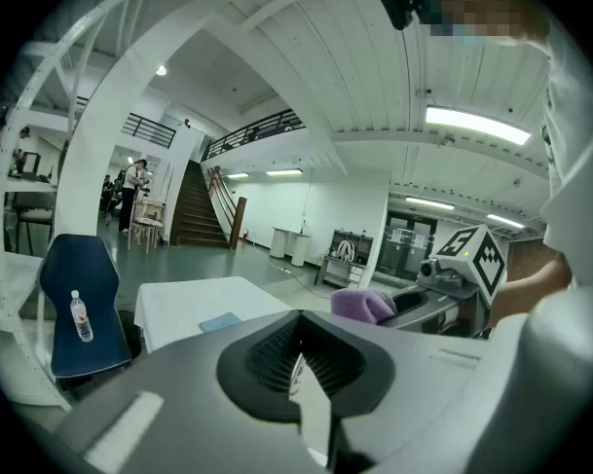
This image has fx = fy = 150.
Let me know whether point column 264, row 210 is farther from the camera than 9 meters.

No.

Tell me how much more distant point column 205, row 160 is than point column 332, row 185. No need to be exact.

Roughly 1.7 meters.

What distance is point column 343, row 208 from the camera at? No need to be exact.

Roughly 3.2 meters.

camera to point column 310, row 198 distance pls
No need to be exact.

Roughly 3.7 meters.

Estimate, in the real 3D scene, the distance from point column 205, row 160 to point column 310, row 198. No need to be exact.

Roughly 4.8 meters.

